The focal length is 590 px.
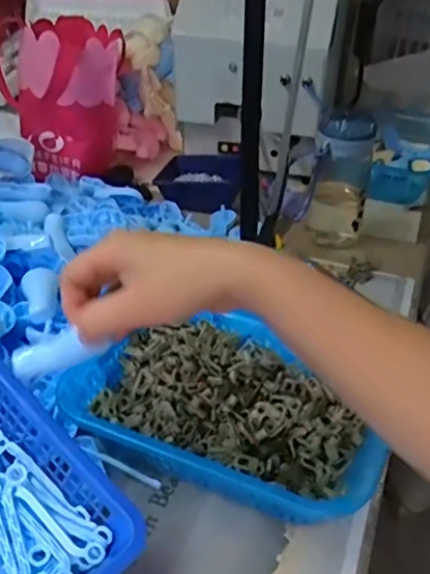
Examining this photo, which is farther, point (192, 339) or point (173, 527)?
point (192, 339)

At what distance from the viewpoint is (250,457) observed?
1.478ft

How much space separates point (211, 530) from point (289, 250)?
443mm

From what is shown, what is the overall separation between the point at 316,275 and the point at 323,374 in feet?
0.20

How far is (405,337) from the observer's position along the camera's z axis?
331 millimetres

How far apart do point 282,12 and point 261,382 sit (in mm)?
543

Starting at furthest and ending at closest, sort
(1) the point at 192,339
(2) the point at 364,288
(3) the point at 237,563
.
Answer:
(2) the point at 364,288, (1) the point at 192,339, (3) the point at 237,563

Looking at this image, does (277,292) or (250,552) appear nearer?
(277,292)

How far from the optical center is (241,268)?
33.5cm

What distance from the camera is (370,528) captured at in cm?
42.9

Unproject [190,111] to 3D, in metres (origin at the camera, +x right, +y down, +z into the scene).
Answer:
(-0.038, -0.268, 0.934)

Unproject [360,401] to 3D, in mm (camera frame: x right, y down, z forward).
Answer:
(86, 68, 344)

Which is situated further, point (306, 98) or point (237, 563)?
point (306, 98)

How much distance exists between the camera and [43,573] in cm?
36.6

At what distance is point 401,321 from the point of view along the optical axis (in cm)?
33.6

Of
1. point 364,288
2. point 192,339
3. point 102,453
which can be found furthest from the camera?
point 364,288

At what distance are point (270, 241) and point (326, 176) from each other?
0.11 metres

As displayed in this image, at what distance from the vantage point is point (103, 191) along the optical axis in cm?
81.6

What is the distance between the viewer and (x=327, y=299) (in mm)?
335

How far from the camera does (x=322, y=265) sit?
747 millimetres

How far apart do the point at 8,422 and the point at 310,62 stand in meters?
0.63

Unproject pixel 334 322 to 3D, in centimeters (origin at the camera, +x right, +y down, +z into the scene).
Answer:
(6.8, 2.0, 33.6)

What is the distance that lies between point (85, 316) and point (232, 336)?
0.651 feet
